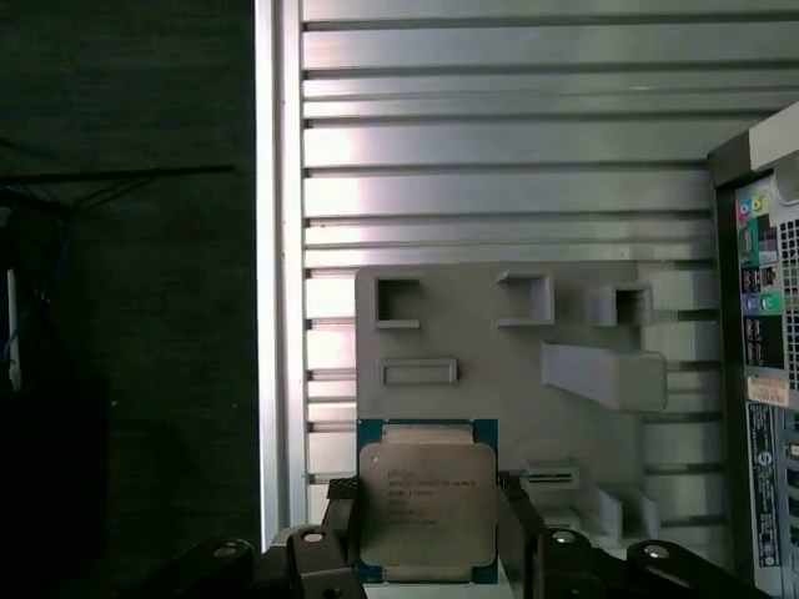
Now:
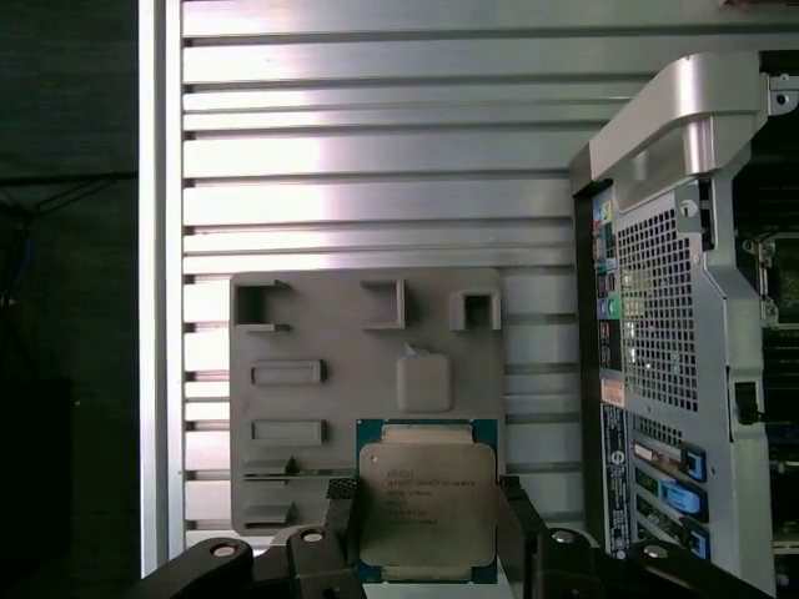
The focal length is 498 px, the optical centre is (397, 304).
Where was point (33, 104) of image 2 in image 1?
[69, 100]
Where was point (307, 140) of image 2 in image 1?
[433, 129]
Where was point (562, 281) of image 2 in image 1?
[698, 276]
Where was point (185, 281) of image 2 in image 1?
[305, 275]
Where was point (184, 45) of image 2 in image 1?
[302, 30]
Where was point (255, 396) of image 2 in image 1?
[383, 396]
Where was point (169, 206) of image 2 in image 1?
[287, 197]
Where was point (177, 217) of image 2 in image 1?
[297, 209]
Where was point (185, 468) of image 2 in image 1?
[307, 471]
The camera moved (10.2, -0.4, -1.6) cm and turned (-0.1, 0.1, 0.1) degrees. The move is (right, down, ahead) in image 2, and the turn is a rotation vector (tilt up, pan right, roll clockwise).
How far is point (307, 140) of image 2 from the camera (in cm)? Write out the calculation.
Same point in image 1: (433, 129)
Lens distortion: small
With the camera's turn undone = (433, 129) rotated by (0.1, -0.1, -0.1) degrees = (432, 128)
Parallax in x = 432 − 307 = 125 px
Pixels from centre = 432 − 397 = 35 px
Depth = (focal length × move right − pixels from centre × move ahead) ÷ parallax = (498 × 10.2 − 35 × (-1.6)) ÷ 125 = (5079.6 − (-56)) ÷ 125 = 5135.6 ÷ 125 = 41.1 cm
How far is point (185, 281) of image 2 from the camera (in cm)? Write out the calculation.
Same point in image 1: (305, 275)
Lens distortion: small
With the camera's turn undone = (305, 275) rotated by (0.1, -0.1, -0.1) degrees = (304, 274)
Parallax in x = 304 − 185 = 119 px
Pixels from centre = 304 − 397 = -93 px
Depth = (focal length × move right − pixels from centre × move ahead) ÷ parallax = (498 × 10.2 − (-93) × (-1.6)) ÷ 119 = (5079.6 − 148.8) ÷ 119 = 4930.8 ÷ 119 = 41.4 cm
